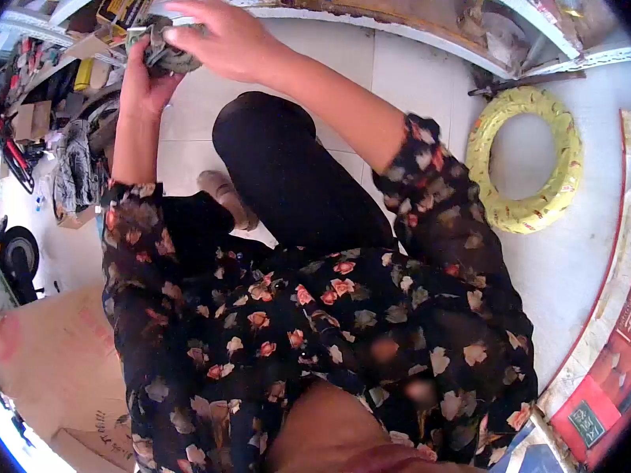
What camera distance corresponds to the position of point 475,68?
2.087 feet

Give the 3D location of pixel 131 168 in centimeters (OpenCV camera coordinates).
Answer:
(-21.4, -7.8, 21.5)

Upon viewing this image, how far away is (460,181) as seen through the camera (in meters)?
0.226

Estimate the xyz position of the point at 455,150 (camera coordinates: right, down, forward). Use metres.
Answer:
(0.506, -0.302, 0.729)

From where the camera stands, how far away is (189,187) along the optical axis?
0.807 meters

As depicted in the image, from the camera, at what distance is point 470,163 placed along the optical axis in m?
0.677

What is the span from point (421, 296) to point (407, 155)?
0.437 feet

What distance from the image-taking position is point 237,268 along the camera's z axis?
0.411m

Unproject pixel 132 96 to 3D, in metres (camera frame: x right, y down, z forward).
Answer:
(-0.221, -0.168, 0.194)

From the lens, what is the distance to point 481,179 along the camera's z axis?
640 millimetres

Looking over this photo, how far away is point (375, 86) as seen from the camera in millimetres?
670

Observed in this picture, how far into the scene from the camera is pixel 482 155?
0.644 metres

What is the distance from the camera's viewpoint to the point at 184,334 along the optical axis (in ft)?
0.744
